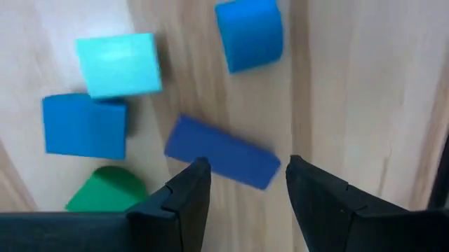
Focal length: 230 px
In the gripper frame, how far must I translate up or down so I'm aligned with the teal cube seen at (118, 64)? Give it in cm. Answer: up 4.7
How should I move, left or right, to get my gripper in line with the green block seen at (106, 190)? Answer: left
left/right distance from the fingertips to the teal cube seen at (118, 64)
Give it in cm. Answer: left 6.2
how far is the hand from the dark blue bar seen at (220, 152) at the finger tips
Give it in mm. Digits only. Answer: 41
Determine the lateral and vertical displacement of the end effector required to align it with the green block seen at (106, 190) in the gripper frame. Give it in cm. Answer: left 8.0 / down 2.4
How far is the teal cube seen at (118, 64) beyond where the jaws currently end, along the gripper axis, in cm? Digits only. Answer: 1.6
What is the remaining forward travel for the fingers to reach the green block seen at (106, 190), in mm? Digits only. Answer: 14
